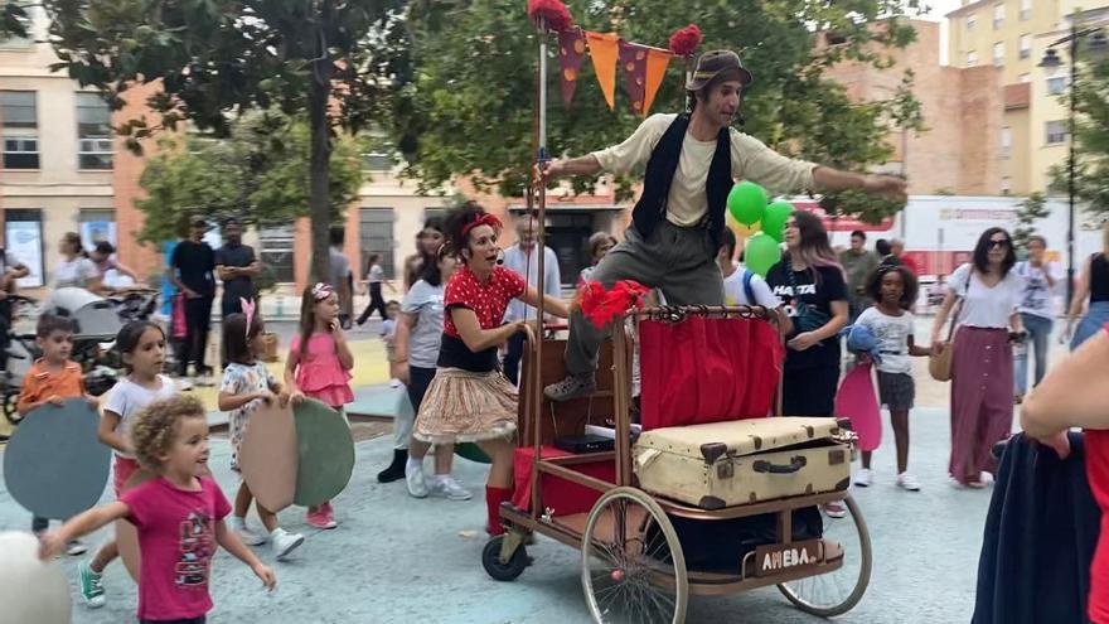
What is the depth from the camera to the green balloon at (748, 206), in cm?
718.0
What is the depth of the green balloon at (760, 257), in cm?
760.5
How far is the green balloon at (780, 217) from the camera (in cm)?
756.6
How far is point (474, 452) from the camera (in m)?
6.070
